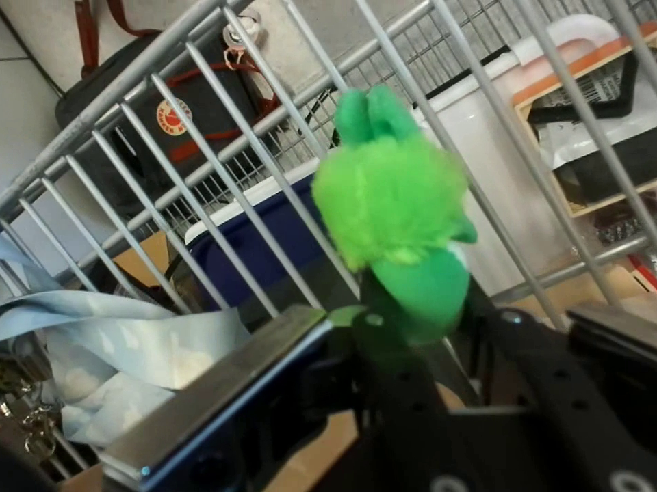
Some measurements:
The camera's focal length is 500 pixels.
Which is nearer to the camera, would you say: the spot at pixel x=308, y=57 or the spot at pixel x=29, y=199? The spot at pixel x=29, y=199.
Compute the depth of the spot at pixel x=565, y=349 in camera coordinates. Roughly 12.1 centimeters.
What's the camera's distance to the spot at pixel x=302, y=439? Roughly 10.0 centimeters.
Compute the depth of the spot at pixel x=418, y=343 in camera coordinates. Roughly 12.1 centimeters.
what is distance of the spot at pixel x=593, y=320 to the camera Roughly 12.3 centimeters.
